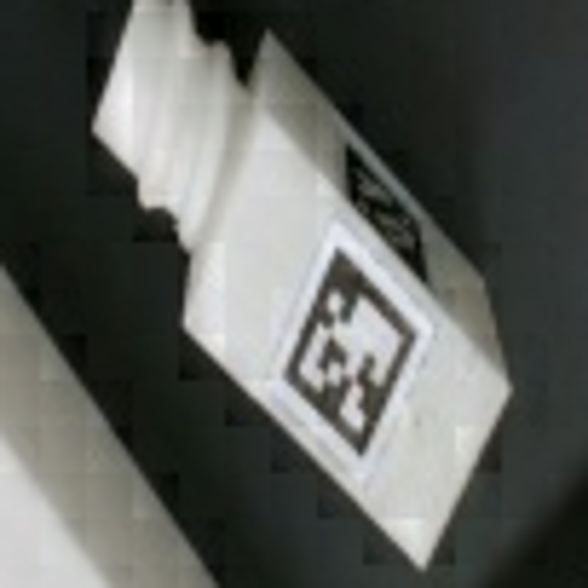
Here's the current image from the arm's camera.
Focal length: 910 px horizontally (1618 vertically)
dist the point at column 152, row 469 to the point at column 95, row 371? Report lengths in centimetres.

2.0 centimetres

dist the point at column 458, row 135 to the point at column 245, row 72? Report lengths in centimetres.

4.8 centimetres

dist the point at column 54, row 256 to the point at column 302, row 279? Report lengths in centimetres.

6.4 centimetres

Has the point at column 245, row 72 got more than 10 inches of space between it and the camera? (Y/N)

N

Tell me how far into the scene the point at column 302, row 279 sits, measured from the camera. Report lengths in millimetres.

174 millimetres

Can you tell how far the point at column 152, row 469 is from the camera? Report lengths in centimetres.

22.1 centimetres

